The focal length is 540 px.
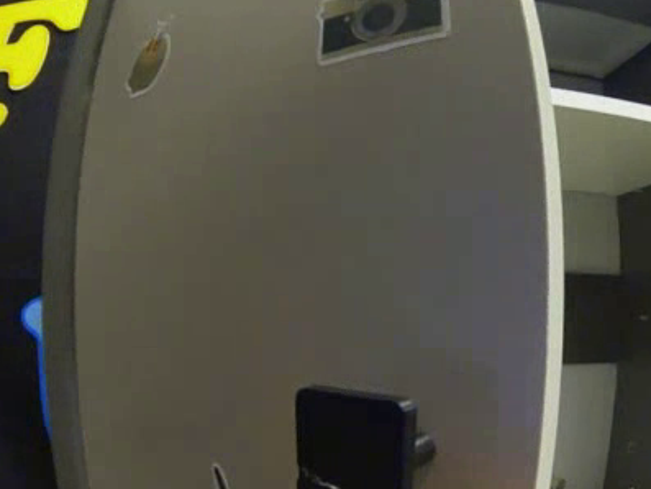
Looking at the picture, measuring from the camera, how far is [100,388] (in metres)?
0.25

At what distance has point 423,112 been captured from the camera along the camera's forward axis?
0.517ft

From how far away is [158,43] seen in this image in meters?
0.26

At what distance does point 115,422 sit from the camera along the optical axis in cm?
24.3

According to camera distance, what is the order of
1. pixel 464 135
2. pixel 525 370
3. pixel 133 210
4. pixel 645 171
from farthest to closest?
pixel 645 171
pixel 133 210
pixel 464 135
pixel 525 370

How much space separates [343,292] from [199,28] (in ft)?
0.57

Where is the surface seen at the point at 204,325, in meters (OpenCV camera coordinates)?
(-0.050, 0.036, 0.207)

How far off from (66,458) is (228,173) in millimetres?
214

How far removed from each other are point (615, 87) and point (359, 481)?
65.6 cm

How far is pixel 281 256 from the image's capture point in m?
0.18

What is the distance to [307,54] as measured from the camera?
0.19 meters

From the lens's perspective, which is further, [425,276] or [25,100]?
[25,100]

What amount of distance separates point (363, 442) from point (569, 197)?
0.56 metres

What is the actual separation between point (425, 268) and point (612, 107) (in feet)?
0.91

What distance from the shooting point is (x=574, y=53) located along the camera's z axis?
53.2 centimetres

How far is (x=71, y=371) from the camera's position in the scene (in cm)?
26.7

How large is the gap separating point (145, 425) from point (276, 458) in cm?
9.0

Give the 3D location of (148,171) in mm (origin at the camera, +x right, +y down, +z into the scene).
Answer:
(-85, -43, 244)

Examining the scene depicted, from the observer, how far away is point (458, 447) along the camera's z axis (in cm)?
13.1

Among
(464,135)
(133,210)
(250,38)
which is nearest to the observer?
(464,135)

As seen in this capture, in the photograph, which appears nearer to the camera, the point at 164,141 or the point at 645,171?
the point at 164,141

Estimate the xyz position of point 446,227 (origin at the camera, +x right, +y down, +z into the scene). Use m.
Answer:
(0.034, -0.006, 0.148)

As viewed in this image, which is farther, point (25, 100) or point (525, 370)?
point (25, 100)
